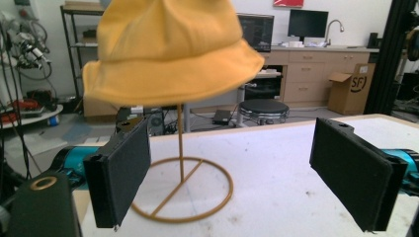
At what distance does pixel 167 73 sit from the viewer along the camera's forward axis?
0.664ft

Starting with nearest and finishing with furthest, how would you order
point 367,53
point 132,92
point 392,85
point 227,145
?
point 132,92, point 227,145, point 392,85, point 367,53

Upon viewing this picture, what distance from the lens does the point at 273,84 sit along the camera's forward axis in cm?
288.8

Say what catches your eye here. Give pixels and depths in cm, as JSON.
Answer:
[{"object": "hat", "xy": [173, 50], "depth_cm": 20.3}]

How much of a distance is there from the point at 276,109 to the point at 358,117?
0.566m

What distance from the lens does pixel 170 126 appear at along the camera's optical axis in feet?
6.769

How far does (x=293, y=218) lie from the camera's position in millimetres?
265

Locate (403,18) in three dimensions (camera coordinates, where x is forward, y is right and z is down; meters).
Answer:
(1.148, 1.050, -0.536)

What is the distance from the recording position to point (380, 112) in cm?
132.5

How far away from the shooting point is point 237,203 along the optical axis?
28.7 cm

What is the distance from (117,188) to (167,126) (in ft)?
6.610

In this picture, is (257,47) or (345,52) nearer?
(257,47)

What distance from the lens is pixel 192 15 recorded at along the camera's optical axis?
21.2 centimetres

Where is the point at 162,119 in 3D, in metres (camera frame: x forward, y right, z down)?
(1.704, -0.367, 0.010)

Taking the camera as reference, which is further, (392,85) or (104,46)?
(392,85)

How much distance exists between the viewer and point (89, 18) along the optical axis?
9.184ft

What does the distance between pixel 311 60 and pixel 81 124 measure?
9.748ft

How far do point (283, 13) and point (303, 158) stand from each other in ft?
10.939
